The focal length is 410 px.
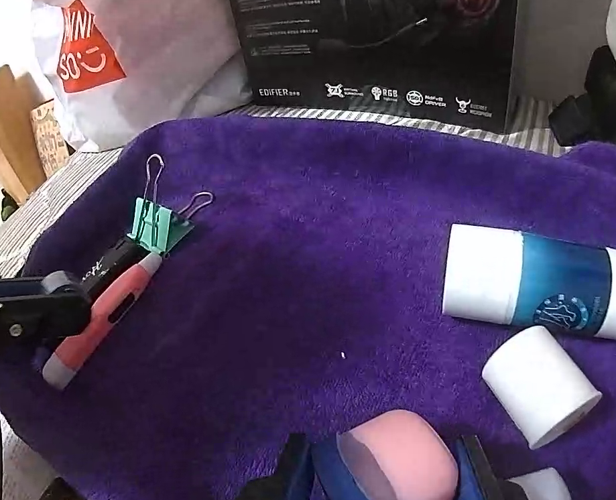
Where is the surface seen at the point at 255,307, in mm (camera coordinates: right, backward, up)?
(-24, -182, -25)

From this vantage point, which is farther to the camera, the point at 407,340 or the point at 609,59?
the point at 609,59

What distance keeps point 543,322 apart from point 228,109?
12.53 inches

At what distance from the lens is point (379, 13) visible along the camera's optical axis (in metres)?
0.244

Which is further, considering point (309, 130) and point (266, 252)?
point (309, 130)

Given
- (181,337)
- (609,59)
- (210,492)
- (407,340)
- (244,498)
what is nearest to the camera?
(244,498)

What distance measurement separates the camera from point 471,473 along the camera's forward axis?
0.275ft

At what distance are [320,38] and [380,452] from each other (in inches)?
10.95

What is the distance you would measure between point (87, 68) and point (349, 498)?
13.68 inches

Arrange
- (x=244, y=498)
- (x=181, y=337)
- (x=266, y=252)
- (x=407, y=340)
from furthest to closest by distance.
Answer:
1. (x=266, y=252)
2. (x=181, y=337)
3. (x=407, y=340)
4. (x=244, y=498)

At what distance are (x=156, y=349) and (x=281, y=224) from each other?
3.52 inches

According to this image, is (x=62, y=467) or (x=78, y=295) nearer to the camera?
(x=62, y=467)

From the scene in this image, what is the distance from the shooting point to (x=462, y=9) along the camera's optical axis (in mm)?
213

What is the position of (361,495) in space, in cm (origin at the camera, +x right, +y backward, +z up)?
(1.2, -9.0, -6.1)

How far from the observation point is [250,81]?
0.337 m

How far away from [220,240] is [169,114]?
18.1cm

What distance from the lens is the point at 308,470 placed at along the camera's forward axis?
0.100 m

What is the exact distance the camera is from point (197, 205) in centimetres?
25.3

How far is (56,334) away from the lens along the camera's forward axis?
0.489 ft

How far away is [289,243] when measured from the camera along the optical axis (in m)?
0.207

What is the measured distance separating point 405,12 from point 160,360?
24.7 cm

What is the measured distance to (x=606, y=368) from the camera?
12.2cm

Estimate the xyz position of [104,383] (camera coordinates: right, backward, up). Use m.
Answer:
(-0.100, -0.173, -0.057)
